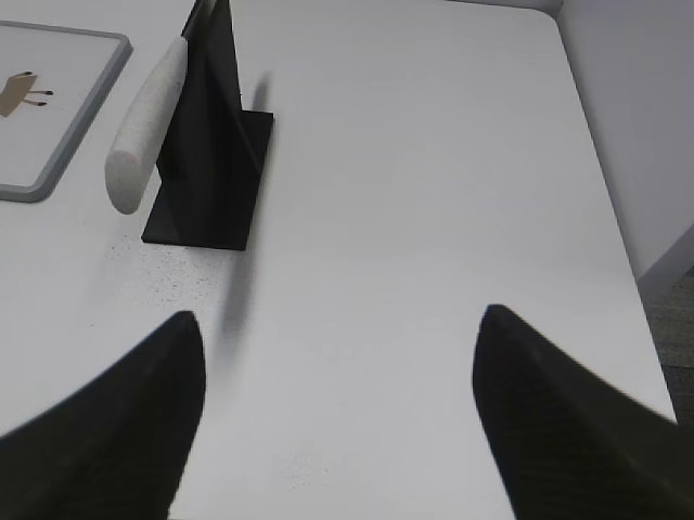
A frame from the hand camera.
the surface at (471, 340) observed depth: 38 cm
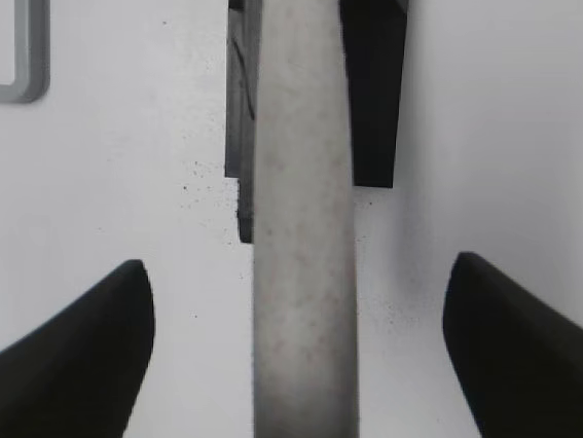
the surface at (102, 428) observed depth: 10 cm
